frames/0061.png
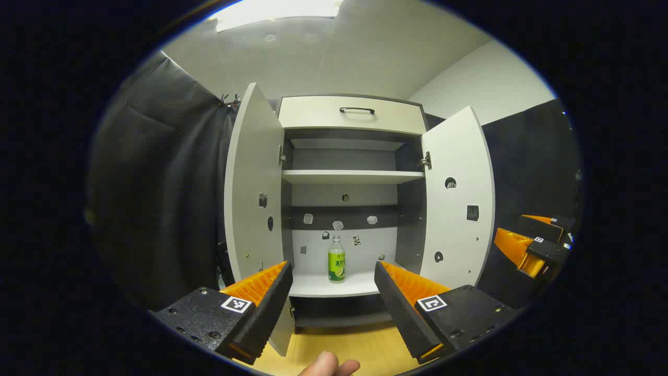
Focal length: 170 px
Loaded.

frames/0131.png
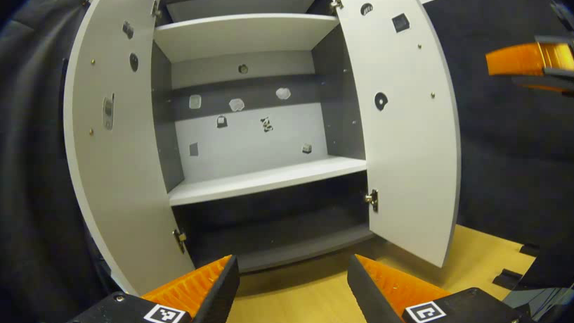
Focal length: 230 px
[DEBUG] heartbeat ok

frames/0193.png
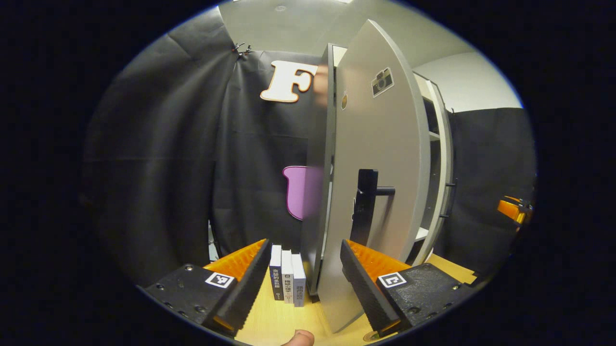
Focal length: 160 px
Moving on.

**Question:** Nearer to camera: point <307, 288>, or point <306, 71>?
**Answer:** Point <307, 288>.

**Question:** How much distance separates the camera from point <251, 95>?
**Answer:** Approx. 58.4 cm.

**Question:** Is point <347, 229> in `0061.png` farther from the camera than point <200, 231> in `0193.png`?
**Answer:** Yes.

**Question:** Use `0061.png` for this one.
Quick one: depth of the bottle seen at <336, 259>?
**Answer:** Approx. 52.2 cm.

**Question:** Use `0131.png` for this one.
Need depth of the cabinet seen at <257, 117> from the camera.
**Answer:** Approx. 69.3 cm.

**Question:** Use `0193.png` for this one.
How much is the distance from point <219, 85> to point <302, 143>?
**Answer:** Approx. 48.1 cm.

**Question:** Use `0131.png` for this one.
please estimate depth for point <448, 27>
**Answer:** Approx. 62.1 cm.

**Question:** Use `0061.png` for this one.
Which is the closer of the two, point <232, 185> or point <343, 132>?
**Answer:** Point <232, 185>.

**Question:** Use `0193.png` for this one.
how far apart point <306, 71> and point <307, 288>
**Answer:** Approx. 103.9 cm.

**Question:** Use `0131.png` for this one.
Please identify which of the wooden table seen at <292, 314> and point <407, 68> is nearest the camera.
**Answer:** Point <407, 68>.

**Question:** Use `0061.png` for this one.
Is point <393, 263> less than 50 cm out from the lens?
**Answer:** No.

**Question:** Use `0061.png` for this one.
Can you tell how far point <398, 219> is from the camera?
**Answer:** Approx. 71.2 cm.

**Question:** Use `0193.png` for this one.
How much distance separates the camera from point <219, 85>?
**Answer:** Approx. 46.3 cm.

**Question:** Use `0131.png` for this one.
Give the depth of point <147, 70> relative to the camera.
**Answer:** Approx. 34.7 cm.

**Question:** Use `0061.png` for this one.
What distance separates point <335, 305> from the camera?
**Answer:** Approx. 57.7 cm.

